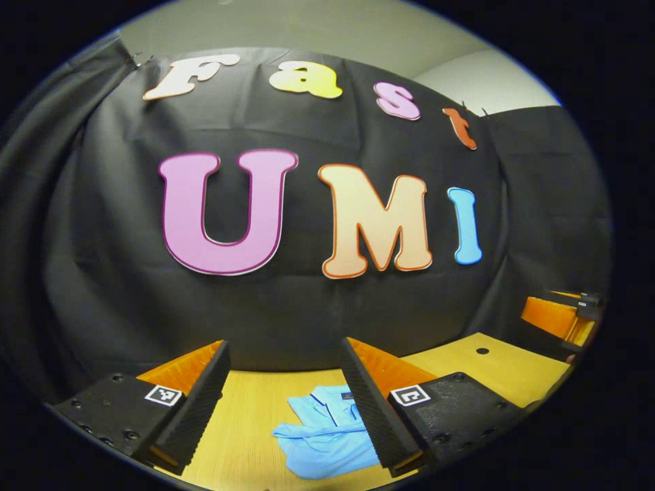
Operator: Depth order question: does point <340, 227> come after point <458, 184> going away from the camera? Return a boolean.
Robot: False
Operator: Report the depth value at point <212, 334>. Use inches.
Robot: About 16.9 inches
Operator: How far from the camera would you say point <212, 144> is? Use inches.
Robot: About 16.2 inches
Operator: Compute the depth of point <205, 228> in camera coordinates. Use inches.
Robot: About 16.4 inches
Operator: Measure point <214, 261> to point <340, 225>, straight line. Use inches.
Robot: About 11.7 inches
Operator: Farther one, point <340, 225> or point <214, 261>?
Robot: Point <340, 225>
